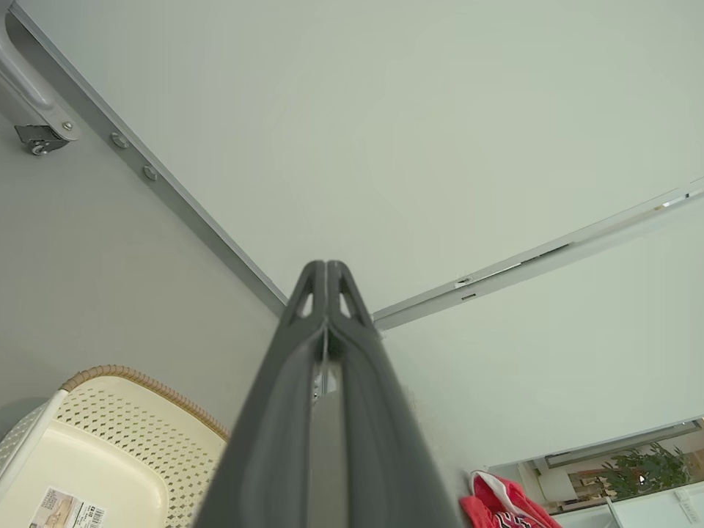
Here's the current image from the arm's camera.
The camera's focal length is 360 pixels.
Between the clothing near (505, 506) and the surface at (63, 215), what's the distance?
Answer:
844 millimeters.
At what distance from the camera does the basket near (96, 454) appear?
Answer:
424 millimeters.
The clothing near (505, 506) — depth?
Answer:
599 millimeters.
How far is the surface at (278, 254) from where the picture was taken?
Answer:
813 millimeters.
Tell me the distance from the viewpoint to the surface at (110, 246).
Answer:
578 millimeters.
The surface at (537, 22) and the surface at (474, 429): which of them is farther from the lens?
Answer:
The surface at (474, 429).
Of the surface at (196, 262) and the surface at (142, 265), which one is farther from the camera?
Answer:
The surface at (196, 262).
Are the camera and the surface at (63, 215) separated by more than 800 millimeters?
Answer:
No.
